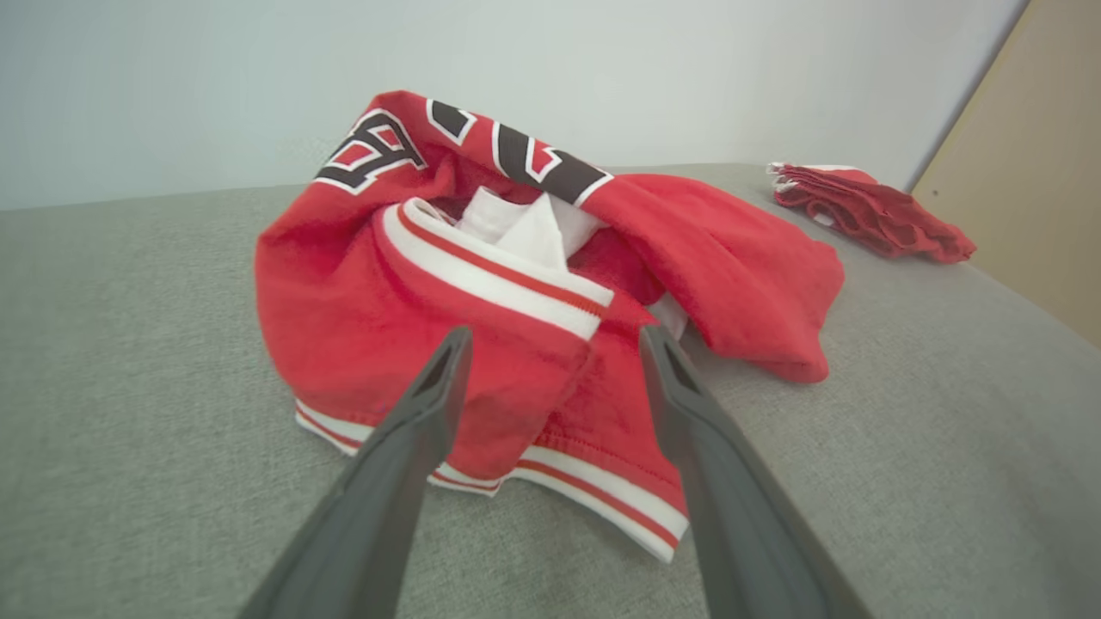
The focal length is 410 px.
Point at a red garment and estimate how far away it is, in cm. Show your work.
Location: (854, 205)
Endpoints: (774, 163), (965, 259)
Size in pixels = sqrt((965 - 774)**2 + (259 - 163)**2) = 214 px
Real size ~ 19.8 cm
Depth = focal length * real size / size in pixels = 410 * 19.8 / 214 = 37.9 cm
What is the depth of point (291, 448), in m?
0.15
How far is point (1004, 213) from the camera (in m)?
0.86
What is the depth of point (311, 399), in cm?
12.4
